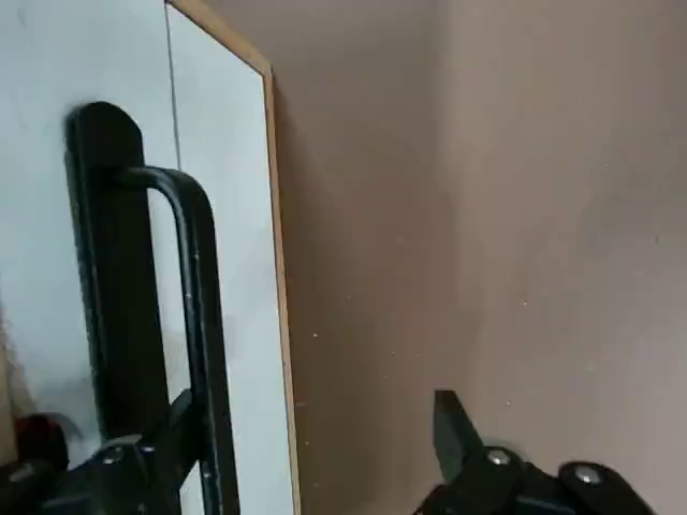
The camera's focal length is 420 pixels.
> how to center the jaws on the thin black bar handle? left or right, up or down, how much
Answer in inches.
left: 1.5, up: 3.0
